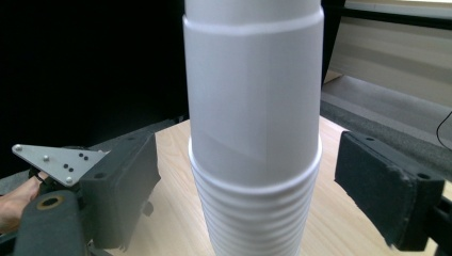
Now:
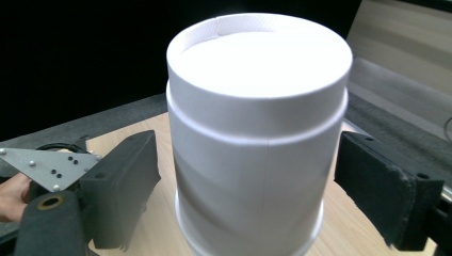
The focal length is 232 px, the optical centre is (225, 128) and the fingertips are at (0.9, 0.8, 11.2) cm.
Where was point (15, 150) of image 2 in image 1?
[30, 147]
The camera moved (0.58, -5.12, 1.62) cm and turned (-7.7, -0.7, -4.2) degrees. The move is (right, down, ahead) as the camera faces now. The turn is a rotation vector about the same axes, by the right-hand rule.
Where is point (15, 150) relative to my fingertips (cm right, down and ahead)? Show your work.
Same point in image 1: (30, 147)
Lens distortion: small
Corrected for the turn = (30, 147) rotated by (7.7, 0.7, 4.2) degrees = (35, 102)
Shift in y = 102 − 150 = -48 px
Pixels from centre = 102 − 128 = -26 px
Depth = (focal length × move down − pixels from centre × move ahead) ÷ shift = (232 × (-5.12) − (-26) × 1.62) ÷ (-48) = (-1187.84 − (-42.12)) ÷ (-48) = -1145.72 ÷ (-48) = 23.9 cm
Right of the camera ≈ -21.8 cm
Down from the camera ≈ 2.3 cm
Offset = (right, down, depth) − fingertips = (-21.8, 2.3, 23.9) − (0.9, 0.8, 11.2) = (-22.7, 1.5, 12.7) cm
Is that point where the fingertips would close? no
